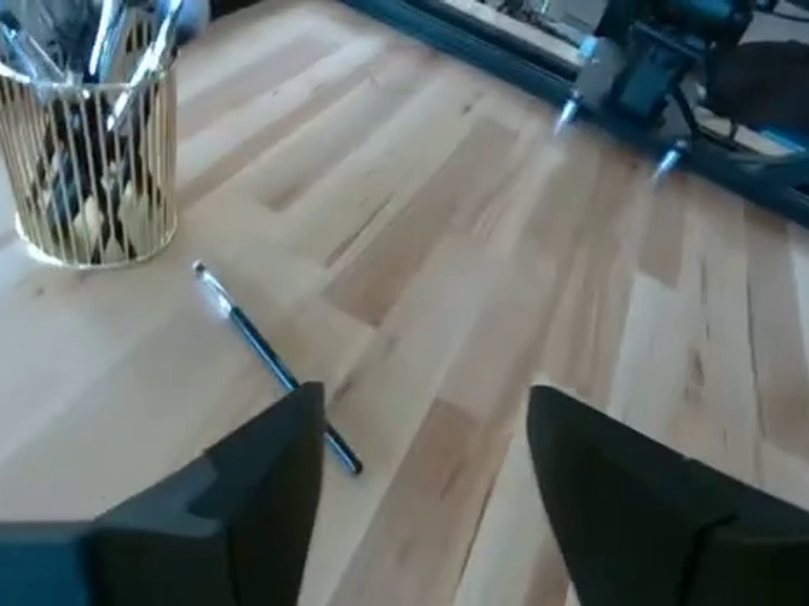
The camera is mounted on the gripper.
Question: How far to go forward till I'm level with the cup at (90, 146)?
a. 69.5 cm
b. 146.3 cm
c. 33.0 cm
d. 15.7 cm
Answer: d

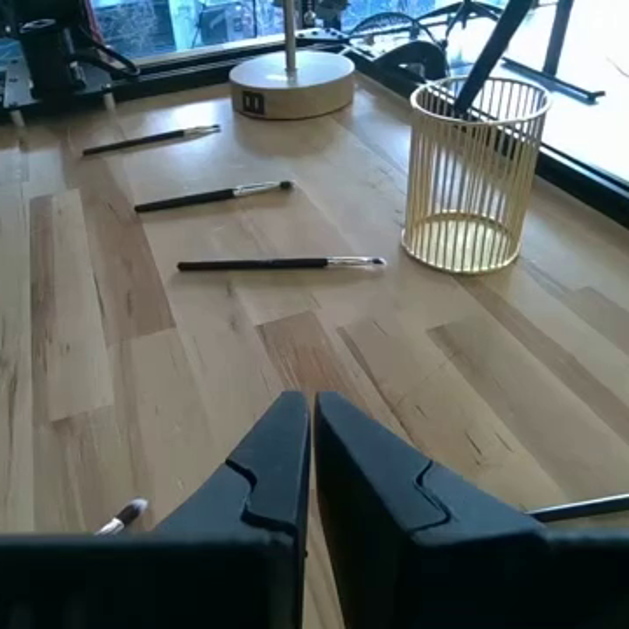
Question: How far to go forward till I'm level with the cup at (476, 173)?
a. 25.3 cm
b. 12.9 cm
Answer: a

